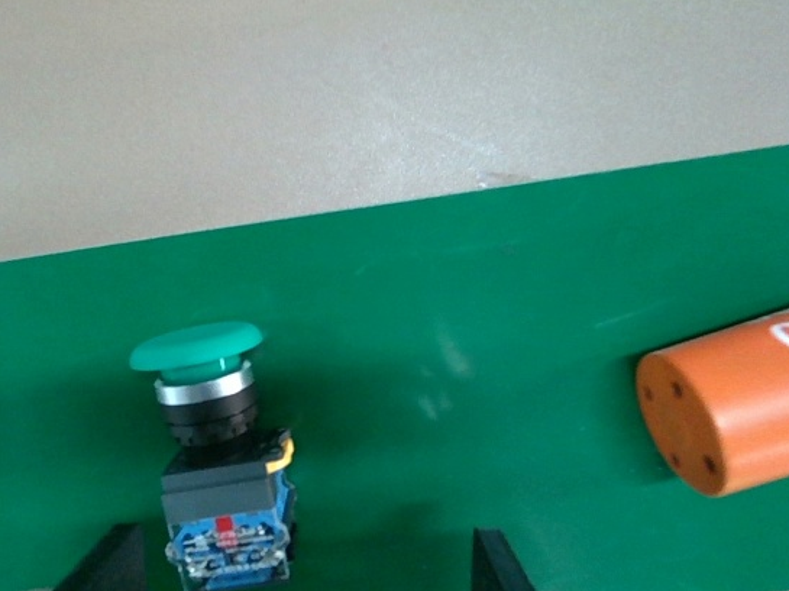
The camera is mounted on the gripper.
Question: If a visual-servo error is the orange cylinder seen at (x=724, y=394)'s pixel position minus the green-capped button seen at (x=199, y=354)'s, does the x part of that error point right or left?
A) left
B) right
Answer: B) right

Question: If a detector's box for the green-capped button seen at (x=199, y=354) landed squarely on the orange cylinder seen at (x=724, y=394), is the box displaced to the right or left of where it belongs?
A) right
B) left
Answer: A) right

